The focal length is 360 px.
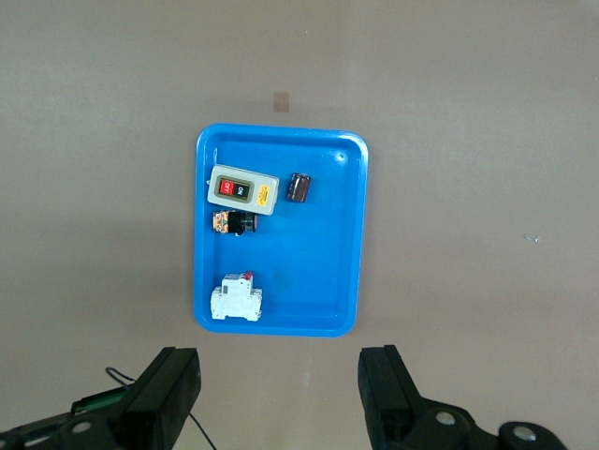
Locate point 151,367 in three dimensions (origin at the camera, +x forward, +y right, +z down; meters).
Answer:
(0.167, -0.070, 0.064)

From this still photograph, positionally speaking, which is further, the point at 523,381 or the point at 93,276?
the point at 523,381

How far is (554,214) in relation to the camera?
23.93 inches

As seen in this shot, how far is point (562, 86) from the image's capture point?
1.889ft

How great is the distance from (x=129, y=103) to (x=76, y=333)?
397 millimetres

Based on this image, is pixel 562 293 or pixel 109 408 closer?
pixel 109 408

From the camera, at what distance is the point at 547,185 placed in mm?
600

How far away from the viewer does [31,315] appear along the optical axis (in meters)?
0.612

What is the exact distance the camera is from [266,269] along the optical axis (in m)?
0.609

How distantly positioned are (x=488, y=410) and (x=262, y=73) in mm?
709

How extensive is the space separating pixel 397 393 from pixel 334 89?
509 millimetres

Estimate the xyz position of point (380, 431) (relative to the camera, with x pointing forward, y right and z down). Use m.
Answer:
(0.139, 0.030, 0.078)

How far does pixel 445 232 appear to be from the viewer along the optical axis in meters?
0.608

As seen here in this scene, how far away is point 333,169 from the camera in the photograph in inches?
23.05

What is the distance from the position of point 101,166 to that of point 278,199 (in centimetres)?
28.8

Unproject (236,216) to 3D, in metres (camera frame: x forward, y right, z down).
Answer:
(0.564, -0.103, -0.020)

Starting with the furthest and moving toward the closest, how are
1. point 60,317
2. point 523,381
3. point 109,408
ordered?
point 523,381, point 60,317, point 109,408

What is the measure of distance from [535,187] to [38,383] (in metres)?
0.918

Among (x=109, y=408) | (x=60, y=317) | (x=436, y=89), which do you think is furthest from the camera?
(x=60, y=317)

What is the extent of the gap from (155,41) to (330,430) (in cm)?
72.0

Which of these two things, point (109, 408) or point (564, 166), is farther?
point (564, 166)

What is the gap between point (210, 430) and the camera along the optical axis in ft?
2.145

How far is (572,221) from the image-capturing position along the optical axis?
0.611 m
